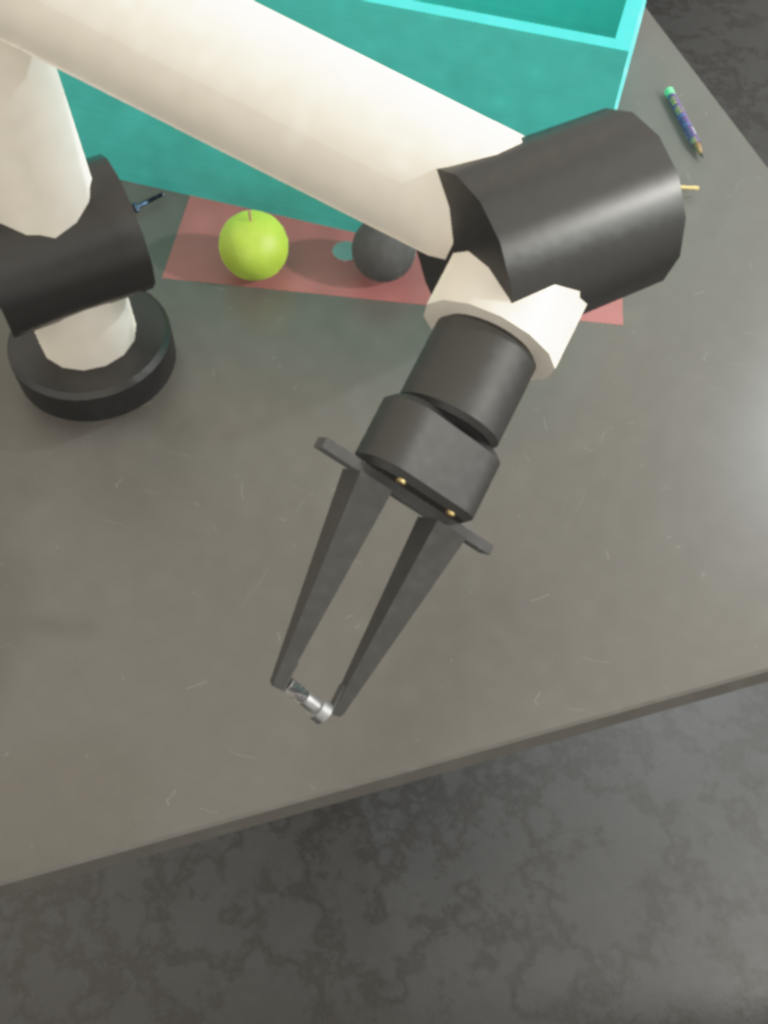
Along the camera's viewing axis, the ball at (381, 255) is 79.9 centimeters out.
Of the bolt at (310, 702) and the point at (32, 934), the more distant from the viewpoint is the point at (32, 934).
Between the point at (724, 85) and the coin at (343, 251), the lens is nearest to the coin at (343, 251).
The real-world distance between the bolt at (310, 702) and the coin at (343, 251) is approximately 51.9 centimeters.
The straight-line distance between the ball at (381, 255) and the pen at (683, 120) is 39.7 centimeters.
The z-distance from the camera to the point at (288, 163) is 49.4 centimeters.
